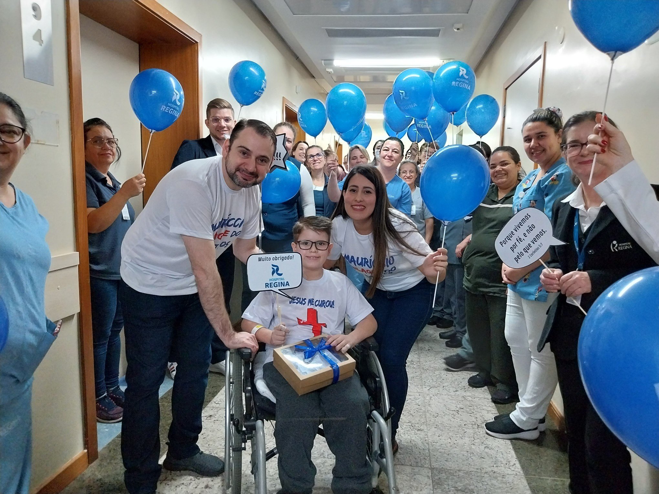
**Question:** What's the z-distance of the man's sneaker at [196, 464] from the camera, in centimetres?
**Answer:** 199.8 centimetres

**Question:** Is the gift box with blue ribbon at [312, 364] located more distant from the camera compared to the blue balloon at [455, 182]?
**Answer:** nope

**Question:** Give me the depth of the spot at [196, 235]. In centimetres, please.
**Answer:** 166.4 centimetres

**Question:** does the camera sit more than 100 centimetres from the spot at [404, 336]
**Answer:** yep

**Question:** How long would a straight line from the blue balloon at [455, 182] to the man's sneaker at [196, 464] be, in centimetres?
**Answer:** 141.7 centimetres

